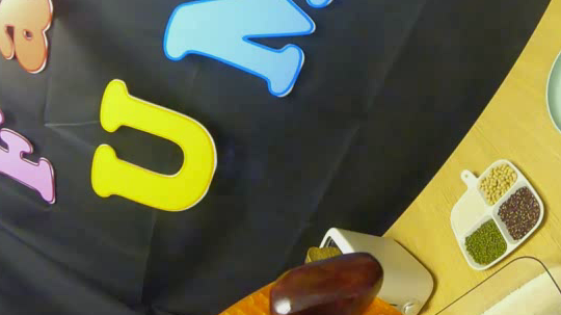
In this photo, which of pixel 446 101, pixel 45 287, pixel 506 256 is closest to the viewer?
pixel 506 256

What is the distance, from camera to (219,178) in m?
0.75

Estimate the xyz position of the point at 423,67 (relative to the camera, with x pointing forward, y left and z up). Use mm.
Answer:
(612, -289, 208)

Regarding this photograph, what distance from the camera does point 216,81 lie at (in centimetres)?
65.5

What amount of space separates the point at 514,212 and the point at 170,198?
0.70 m

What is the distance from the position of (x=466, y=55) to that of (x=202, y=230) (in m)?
0.77

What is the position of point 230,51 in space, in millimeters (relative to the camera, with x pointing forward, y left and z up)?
(626, 102, 236)

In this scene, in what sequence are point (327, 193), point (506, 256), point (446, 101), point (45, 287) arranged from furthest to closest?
point (45, 287) → point (327, 193) → point (446, 101) → point (506, 256)

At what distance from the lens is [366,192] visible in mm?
757

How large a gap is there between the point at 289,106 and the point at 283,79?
0.06 meters

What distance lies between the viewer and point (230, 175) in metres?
0.74

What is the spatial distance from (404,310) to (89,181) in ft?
2.58

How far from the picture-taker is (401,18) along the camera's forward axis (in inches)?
22.39

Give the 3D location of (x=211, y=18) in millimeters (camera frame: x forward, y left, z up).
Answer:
(595, 140, 307)

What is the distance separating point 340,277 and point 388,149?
0.66 metres

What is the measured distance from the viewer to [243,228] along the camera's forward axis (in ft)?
2.65

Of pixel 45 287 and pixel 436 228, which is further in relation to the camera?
pixel 45 287

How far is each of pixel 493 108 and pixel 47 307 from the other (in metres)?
1.51

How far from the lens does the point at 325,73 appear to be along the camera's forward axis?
63.9 centimetres

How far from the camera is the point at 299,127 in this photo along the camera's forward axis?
0.69m

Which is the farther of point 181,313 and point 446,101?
point 181,313

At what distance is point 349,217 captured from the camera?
2.594ft

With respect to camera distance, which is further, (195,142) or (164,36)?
(195,142)
